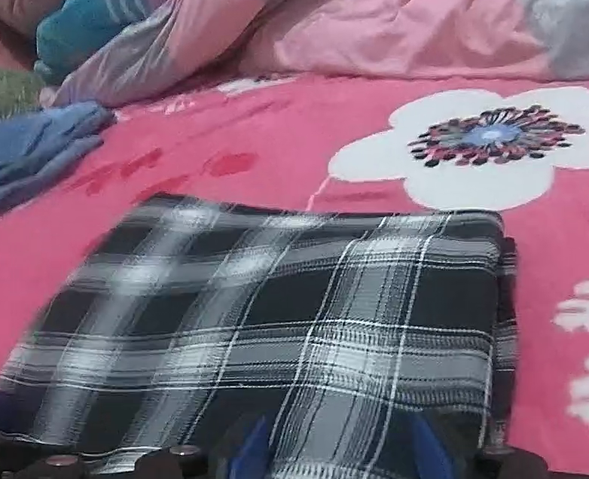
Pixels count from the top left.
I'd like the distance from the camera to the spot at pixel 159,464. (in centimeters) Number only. 8.7
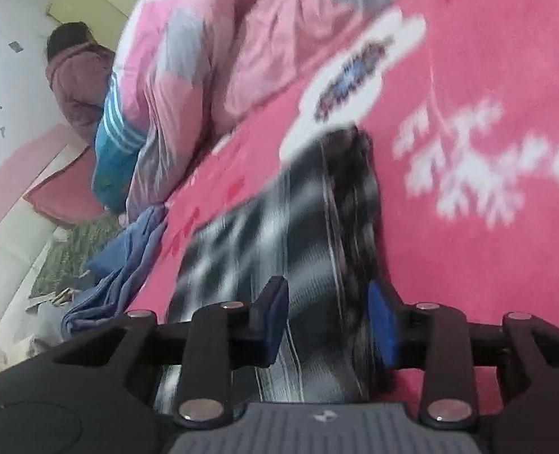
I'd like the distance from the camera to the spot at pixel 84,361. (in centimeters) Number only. 7.8
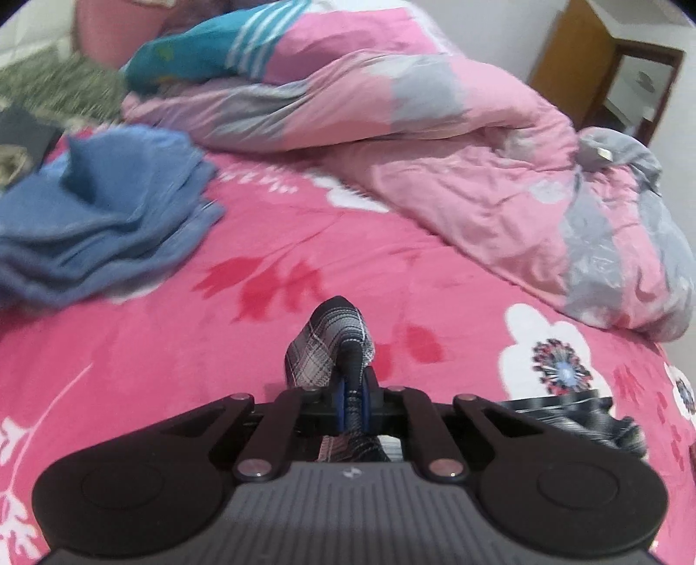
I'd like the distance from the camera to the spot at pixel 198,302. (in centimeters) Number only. 26.8
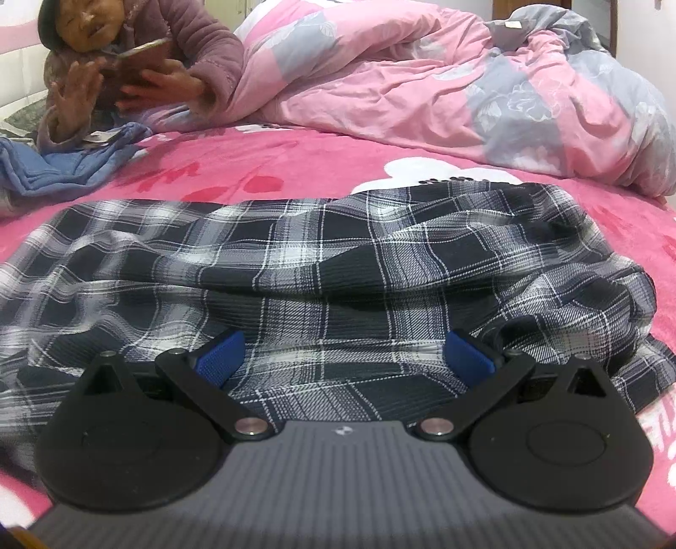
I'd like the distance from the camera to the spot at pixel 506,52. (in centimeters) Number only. 55.3
